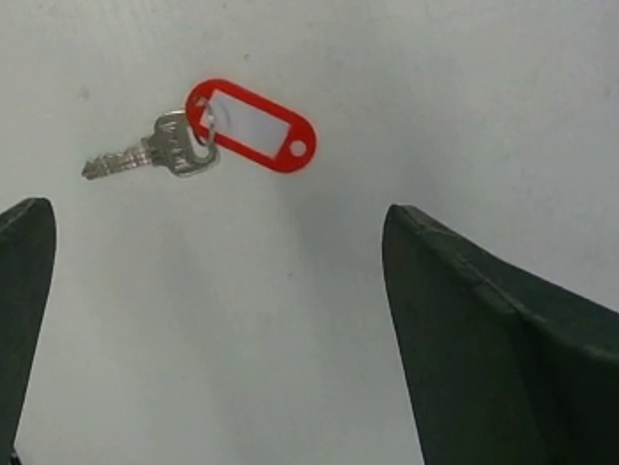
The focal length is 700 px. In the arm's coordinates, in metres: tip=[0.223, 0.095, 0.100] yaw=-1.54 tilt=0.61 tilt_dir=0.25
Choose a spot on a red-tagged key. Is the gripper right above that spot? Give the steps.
Red-tagged key: at (250, 126)
Going straight down, the gripper lands at: (265, 106)
Error right in the image ≈ -0.006 m
Error up in the image ≈ -0.008 m
Image right, in the arm's axes = (cos(yaw), sin(yaw)) = (cos(-1.54), sin(-1.54)) = (0.031, -1.000)
Image up, in the arm's axes = (-sin(yaw), cos(yaw)) = (1.000, 0.031)
Move = error right × image right + error up × image up = -0.006 × (0.031, -1.000) + (-0.008) × (1.000, 0.031) = (-0.008, 0.006) m
Goal = tip + move = (0.223, 0.095) + (-0.008, 0.006) = (0.215, 0.101) m
Distance to move = √((-0.008)² + 0.006²) = 0.010 m
Lined up (within 0.02 m)? 0.010 < 0.02, so yes
